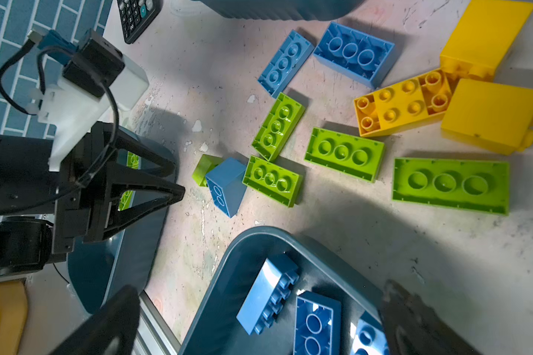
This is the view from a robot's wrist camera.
- If a detector's box for the green brick near (267, 178) landed squarely on the yellow brick near (493, 112), is the box displaced to the right or left of where it belongs?
- right
- In the picture, if the green brick near (267, 178) slid a little to the right, would the sideways gap between the green brick near (267, 178) and the lime green lego near (468, 185) widen?
- no
- Making a collage where they overlap and the real depth order is kept, which of the yellow brick near (493, 112) or the green brick near (267, 178) goes behind?
- the green brick
- With two side-by-side cameras at this spot, which would have the bigger pixel offset between views: the green brick near (267, 178) or the yellow brick near (493, 112)?
- the yellow brick
- After a vertical cut through the gripper's center, which piece, right or left, should I keep to get rid of the lime green lego near (468, 185)?
- left
- Swinging the camera to the right, is the yellow brick near (493, 112) lost from view later or earlier than the middle of the current shot?
- later
